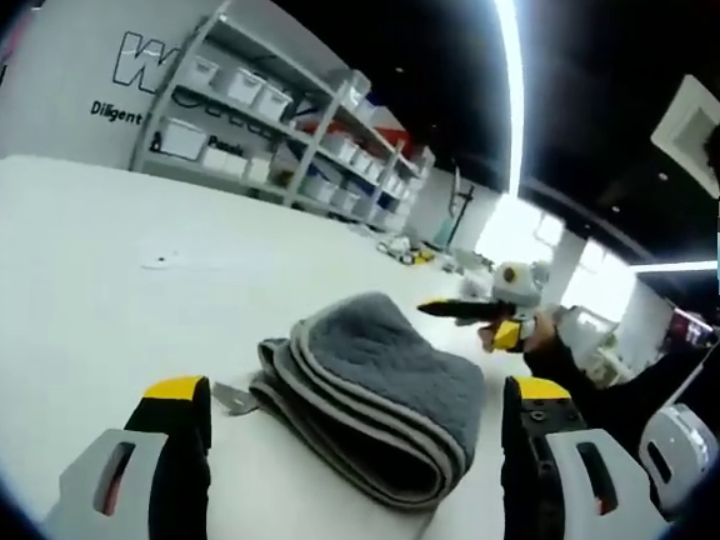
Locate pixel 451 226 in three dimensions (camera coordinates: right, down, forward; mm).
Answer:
(792, -368, 2175)

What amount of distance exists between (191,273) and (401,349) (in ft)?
0.89

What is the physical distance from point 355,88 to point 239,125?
1.29 meters

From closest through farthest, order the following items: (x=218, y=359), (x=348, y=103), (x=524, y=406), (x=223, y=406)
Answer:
(x=524, y=406), (x=223, y=406), (x=218, y=359), (x=348, y=103)

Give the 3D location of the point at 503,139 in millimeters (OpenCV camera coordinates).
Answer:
(2246, -2016, 3341)

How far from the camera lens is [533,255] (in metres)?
4.86

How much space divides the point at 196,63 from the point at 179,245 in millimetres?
1918

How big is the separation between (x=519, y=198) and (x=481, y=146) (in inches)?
70.26

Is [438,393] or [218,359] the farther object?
[218,359]

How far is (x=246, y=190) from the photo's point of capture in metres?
2.65

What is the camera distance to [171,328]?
7.58 inches

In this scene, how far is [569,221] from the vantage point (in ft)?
14.36

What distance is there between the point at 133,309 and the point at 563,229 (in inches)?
254.49

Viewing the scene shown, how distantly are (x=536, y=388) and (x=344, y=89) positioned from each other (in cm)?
276.1

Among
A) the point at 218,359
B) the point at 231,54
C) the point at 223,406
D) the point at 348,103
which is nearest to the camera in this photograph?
the point at 223,406

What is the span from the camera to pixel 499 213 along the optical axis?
519.7cm

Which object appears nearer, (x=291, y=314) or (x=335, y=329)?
(x=335, y=329)

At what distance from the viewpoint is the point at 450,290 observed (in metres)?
1.03

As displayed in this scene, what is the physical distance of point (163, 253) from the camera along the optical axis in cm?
29.3

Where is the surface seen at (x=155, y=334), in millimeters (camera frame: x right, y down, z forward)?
(-174, 56, 173)

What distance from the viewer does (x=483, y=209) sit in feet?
17.55

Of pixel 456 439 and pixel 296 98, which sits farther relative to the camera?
pixel 296 98

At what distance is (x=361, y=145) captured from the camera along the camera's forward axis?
3.76m
